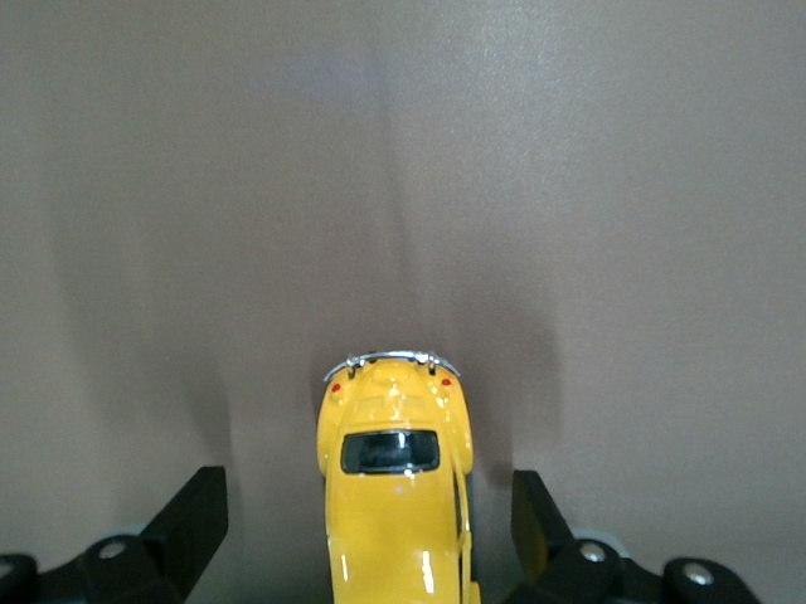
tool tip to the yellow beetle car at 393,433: 0.043 m
